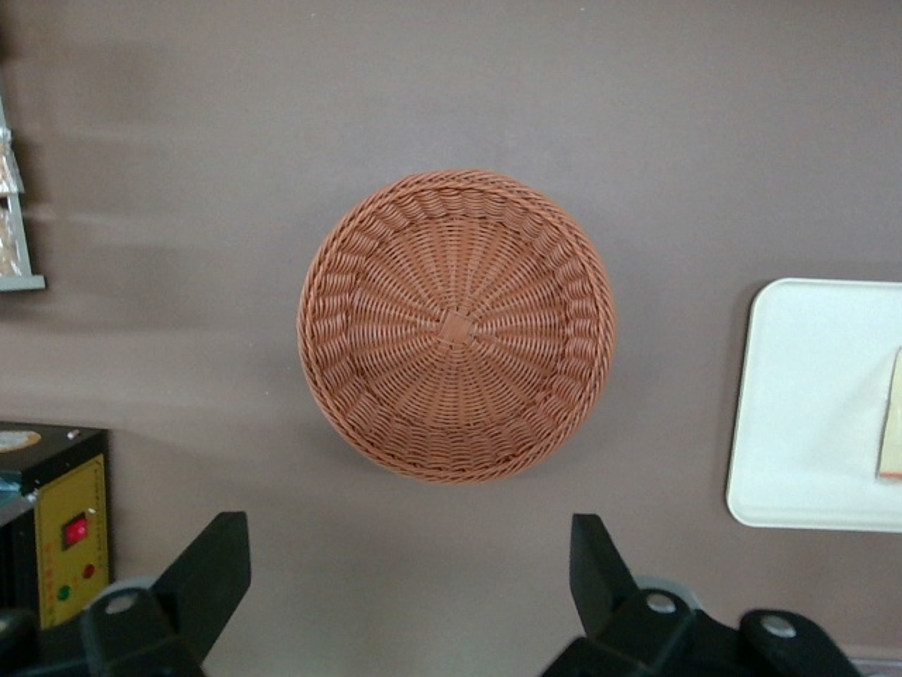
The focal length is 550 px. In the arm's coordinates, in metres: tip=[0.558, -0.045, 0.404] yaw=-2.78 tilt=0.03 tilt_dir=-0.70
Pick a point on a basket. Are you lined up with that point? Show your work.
Basket: at (457, 325)
Where the gripper would land: (447, 345)
Gap right in the image ~ 0.010 m
Gap up in the image ~ 0.020 m
Image right, in the arm's axes = (cos(yaw), sin(yaw)) = (cos(-2.78), sin(-2.78)) = (-0.935, -0.354)
Image up, in the arm's axes = (-sin(yaw), cos(yaw)) = (0.354, -0.935)
Move = gap right * image right + gap up * image up = 0.010 * (-0.935, -0.354) + 0.020 * (0.354, -0.935) = (-0.002, -0.022) m
New position = tip + move = (0.558, -0.045) + (-0.002, -0.022) = (0.556, -0.067) m
Distance to move = sqrt((-0.002)**2 + (-0.022)**2) = 0.022 m
Lined up (within 0.02 m)? 0.022 >= 0.02, so no
